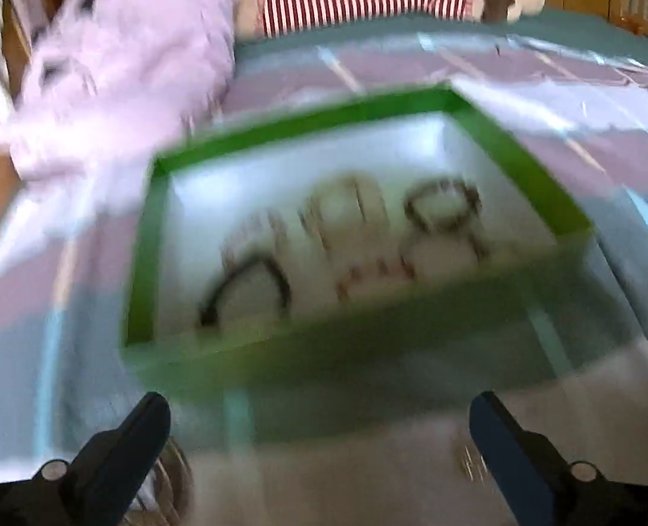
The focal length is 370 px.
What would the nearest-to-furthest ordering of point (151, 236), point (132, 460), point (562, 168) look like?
point (132, 460), point (151, 236), point (562, 168)

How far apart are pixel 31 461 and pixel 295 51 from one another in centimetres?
73.3

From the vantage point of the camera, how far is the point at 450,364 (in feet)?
0.688

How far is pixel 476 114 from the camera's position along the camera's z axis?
27.2 cm

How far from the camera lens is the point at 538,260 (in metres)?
0.170

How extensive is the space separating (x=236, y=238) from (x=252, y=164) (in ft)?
0.234

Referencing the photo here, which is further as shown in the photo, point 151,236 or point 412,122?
point 412,122

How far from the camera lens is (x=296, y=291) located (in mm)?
259

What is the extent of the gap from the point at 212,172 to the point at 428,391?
0.254 metres

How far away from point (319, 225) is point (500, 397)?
0.174 m

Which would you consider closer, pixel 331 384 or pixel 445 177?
pixel 331 384

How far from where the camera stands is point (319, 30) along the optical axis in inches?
28.67

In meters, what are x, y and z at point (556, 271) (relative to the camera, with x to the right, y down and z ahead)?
(0.138, 0.003, 0.186)

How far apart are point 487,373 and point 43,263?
454mm

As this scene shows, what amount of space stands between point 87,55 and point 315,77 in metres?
0.352

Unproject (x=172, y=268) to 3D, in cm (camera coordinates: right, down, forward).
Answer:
(-11.8, 0.3, 27.0)

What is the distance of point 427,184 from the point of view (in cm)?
31.4

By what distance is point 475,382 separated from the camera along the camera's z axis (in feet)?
0.655

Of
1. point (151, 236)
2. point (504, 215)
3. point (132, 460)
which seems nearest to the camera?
point (132, 460)

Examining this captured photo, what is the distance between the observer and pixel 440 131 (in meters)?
0.332

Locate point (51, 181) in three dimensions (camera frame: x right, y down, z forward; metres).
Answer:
(-0.436, -0.141, 0.464)

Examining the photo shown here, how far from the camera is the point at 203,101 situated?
0.445 metres

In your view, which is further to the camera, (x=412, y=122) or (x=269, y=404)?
(x=412, y=122)
